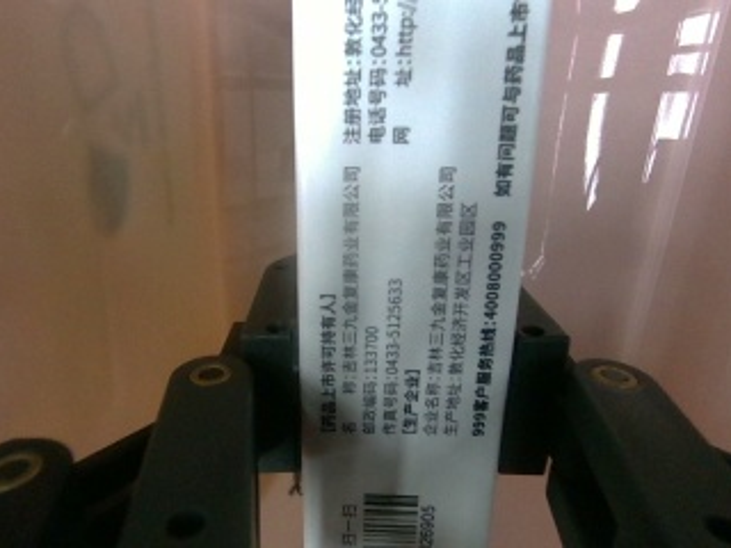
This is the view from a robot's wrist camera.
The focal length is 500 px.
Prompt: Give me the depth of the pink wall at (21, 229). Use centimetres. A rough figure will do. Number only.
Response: 16

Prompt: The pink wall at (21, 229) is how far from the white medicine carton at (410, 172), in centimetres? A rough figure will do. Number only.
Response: 16

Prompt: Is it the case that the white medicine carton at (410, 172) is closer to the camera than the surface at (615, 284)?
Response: Yes

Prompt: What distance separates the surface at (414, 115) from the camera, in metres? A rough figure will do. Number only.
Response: 0.06

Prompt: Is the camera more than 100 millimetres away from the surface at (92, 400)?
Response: Yes

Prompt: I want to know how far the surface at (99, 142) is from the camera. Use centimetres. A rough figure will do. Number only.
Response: 15

